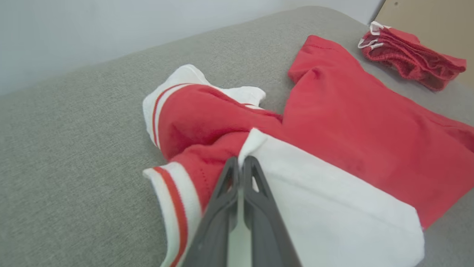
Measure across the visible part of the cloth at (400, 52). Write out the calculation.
Real size ≈ 14.1 cm
Endpoints: (365, 35), (454, 78)
Size in the image = √((454 - 365)² + (78 - 35)²) = 99 px
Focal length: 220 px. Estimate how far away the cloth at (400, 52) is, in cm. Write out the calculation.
Distance from the camera = focal length × real size / size in the image = 220 × 14.1 / 99 = 31.3 cm
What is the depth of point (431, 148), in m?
0.234
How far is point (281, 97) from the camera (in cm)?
25.7
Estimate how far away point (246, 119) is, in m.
0.134
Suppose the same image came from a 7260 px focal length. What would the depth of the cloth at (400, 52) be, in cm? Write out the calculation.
Distance from the camera = focal length × real size / size in the image = 7260 × 14.1 / 99 = 1034.0 cm
